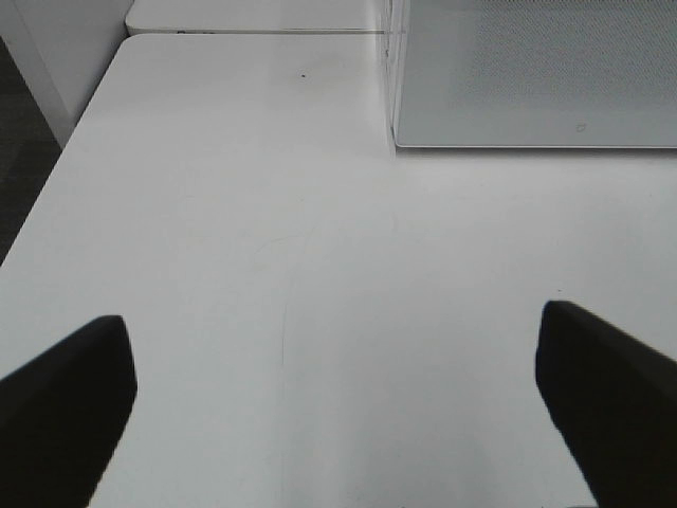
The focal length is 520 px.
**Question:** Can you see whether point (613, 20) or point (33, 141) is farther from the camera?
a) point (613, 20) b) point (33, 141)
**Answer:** b)

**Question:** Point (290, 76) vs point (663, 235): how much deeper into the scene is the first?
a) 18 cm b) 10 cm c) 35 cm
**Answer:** a)

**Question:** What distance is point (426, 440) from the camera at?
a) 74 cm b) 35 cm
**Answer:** b)

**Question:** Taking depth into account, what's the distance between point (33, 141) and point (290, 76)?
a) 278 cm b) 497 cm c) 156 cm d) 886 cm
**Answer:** c)

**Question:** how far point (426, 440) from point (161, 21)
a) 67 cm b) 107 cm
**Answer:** a)

